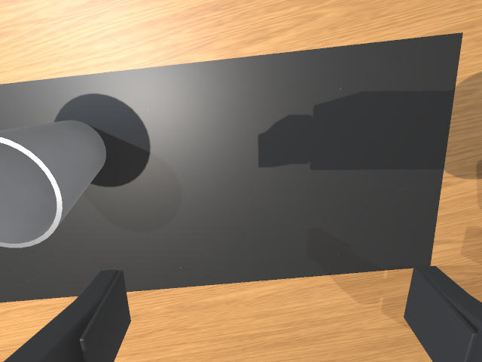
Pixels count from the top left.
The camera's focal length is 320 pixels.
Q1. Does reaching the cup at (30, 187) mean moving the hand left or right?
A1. Left.

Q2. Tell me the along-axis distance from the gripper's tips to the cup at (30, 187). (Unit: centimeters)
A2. 12.4 centimeters.

